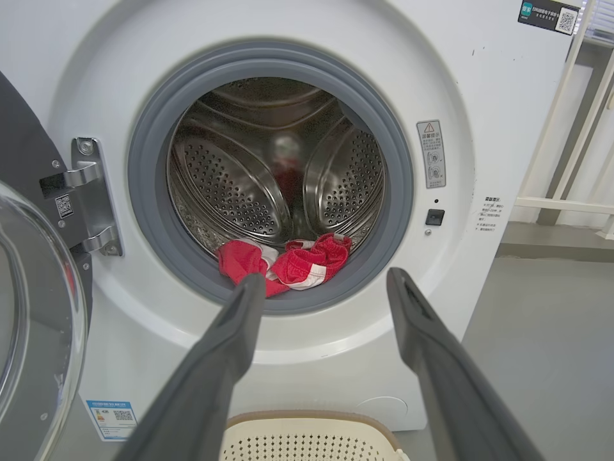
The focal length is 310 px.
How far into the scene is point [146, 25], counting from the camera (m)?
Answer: Around 0.275 m.
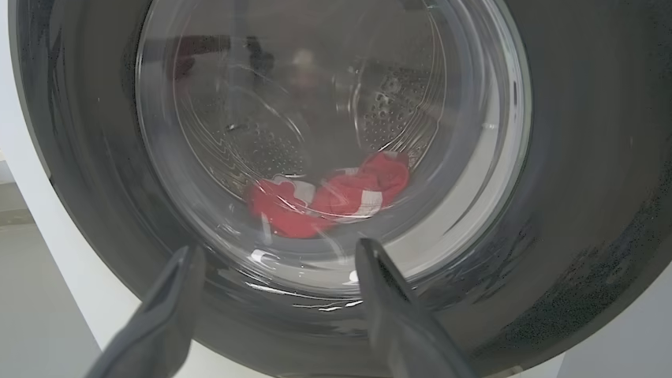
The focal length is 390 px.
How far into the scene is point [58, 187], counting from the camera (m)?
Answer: Around 0.285 m.
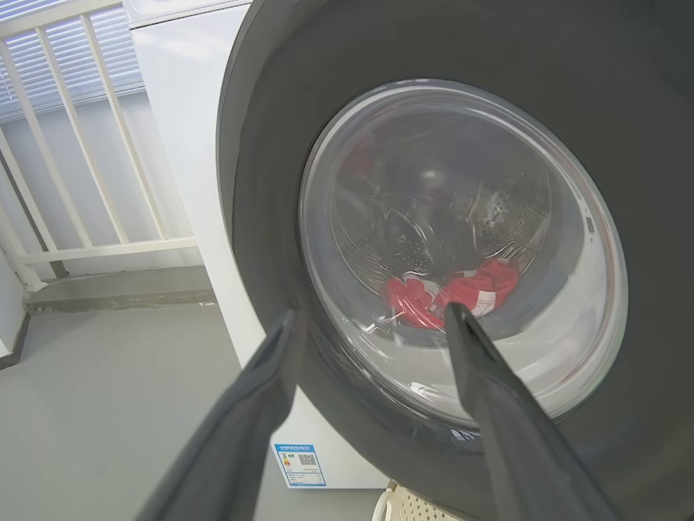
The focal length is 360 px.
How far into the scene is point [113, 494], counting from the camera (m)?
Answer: Around 0.659 m.
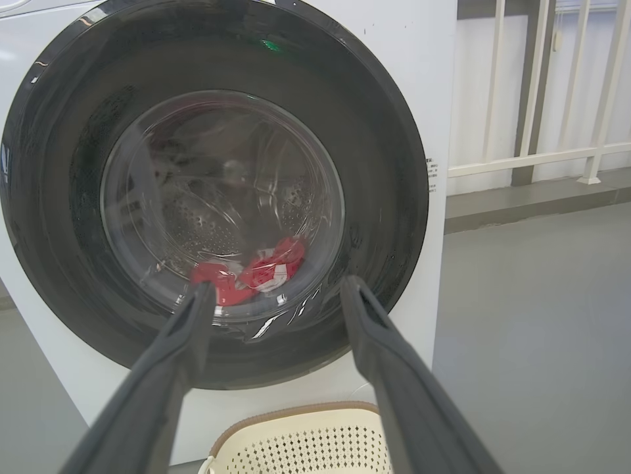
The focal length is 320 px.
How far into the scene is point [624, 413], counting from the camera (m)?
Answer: Around 0.582 m.
